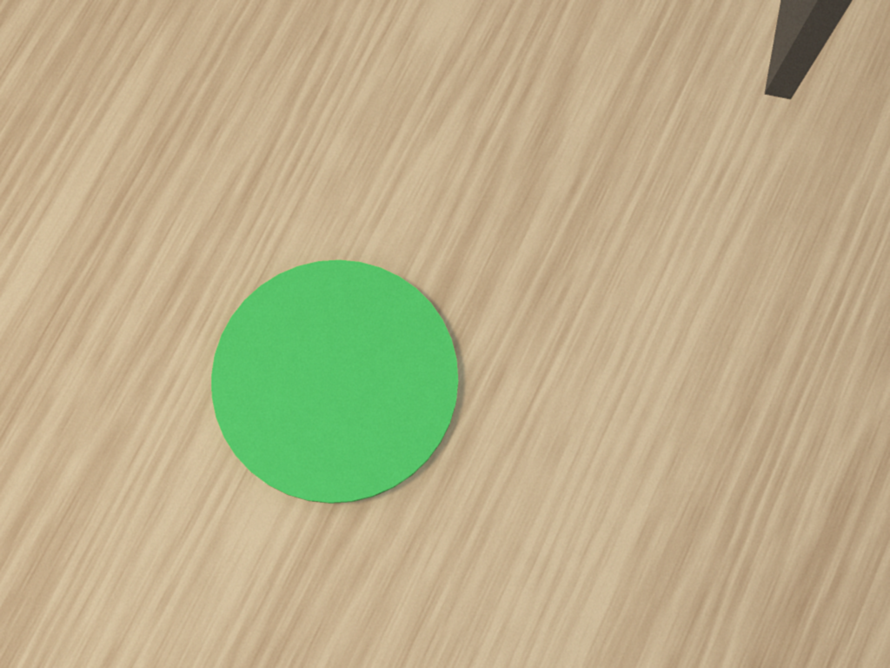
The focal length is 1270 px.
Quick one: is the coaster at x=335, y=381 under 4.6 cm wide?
Nope.
